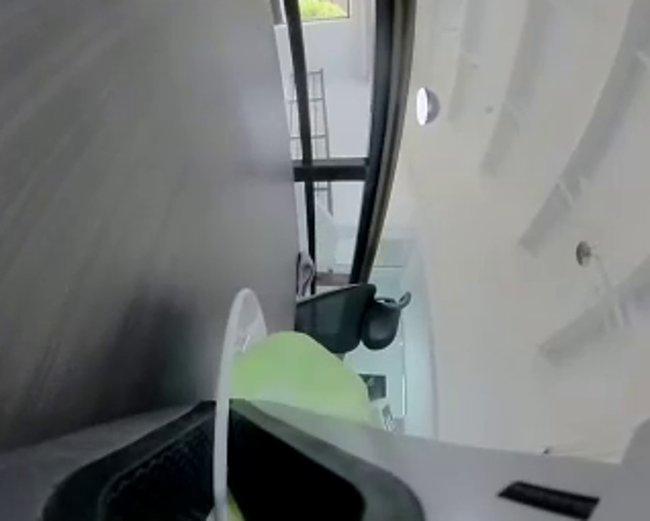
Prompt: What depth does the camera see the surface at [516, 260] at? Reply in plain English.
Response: 156 inches or so.

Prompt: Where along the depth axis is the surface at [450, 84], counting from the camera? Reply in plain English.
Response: Approximately 193 inches.

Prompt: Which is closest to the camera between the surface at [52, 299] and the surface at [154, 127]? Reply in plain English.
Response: The nearer one is the surface at [52, 299].

